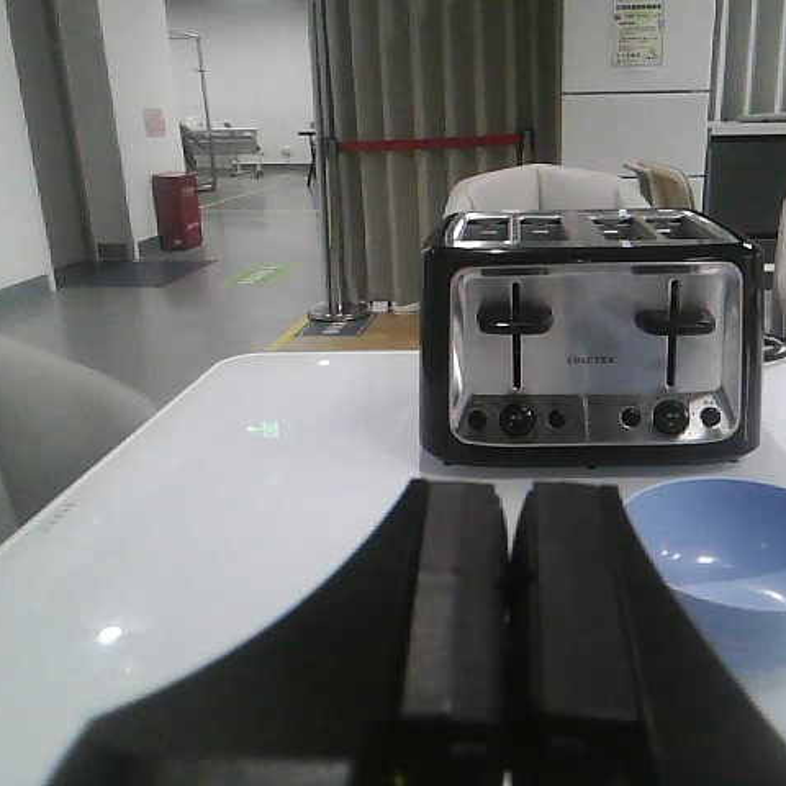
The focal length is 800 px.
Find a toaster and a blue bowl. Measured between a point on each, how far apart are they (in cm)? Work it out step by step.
Toaster: at (595, 336), depth: about 59.3 cm
Blue bowl: at (772, 569), depth: about 46.4 cm
Difference in the image plane: about 16.3 cm
Depth difference = 59.3 - 46.4 = 12.9 cm
Distance = sqrt(difference in the image plane^2 + depth difference^2) = sqrt(16.3^2 + 12.9^2) = 20.8 cm
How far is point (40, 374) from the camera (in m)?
0.719
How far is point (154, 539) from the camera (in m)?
0.538
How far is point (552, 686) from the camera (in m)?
0.074
